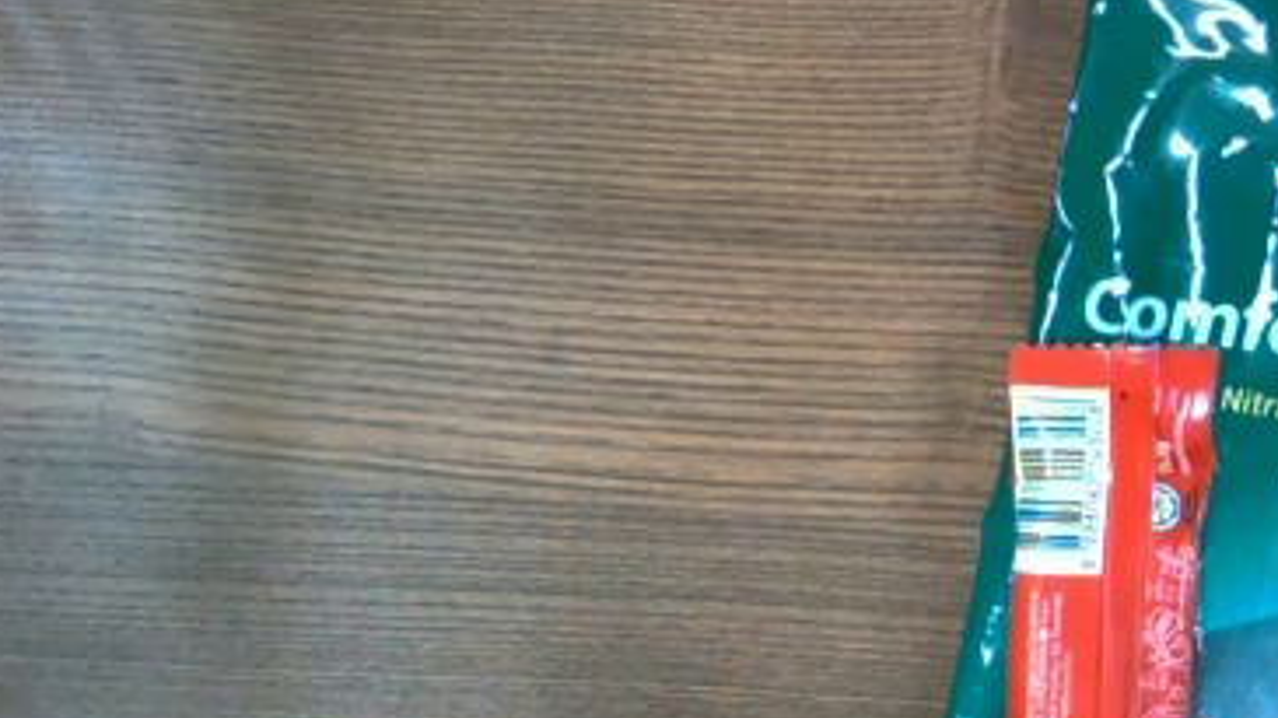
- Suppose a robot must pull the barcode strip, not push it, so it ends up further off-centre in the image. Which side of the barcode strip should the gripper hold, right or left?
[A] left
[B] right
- B
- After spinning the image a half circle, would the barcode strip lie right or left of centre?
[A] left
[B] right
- A
